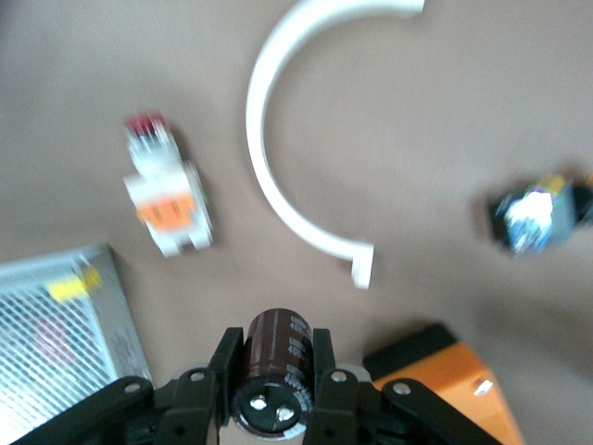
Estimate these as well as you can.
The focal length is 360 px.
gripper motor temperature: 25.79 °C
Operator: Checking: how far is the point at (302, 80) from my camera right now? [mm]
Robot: 224 mm
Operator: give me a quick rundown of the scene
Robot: A black gripper holds a dark cylindrical capacitor above a plain beige-grey surface. Around it are a perforated metal case with a yellow label, a white curved piece, a small white and orange part with a red end, and an orange and black object. A shiny bluish item sits near the right edge.
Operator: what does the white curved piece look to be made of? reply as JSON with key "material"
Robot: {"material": "plastic"}
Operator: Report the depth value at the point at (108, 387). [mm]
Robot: 110 mm
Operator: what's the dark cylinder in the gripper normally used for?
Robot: Storing electrical charge
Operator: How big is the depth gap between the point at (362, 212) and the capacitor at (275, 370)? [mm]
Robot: 113 mm
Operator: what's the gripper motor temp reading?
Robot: The gripper motor temperature reads 25.79 °C.
